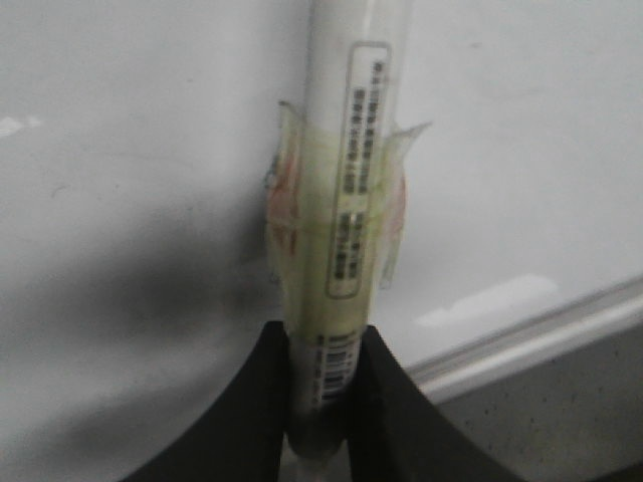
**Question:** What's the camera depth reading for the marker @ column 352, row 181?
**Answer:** 7.6 cm.

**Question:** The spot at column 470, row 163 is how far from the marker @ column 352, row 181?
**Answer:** My estimate is 6.6 cm.

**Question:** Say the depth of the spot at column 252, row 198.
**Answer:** The spot at column 252, row 198 sits about 12.3 cm away.

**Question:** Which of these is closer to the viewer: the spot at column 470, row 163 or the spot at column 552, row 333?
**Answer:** Closer: the spot at column 470, row 163

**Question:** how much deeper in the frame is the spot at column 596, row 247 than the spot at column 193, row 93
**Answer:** by 5.1 cm

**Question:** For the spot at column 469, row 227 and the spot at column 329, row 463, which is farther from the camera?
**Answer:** That would be the spot at column 469, row 227.

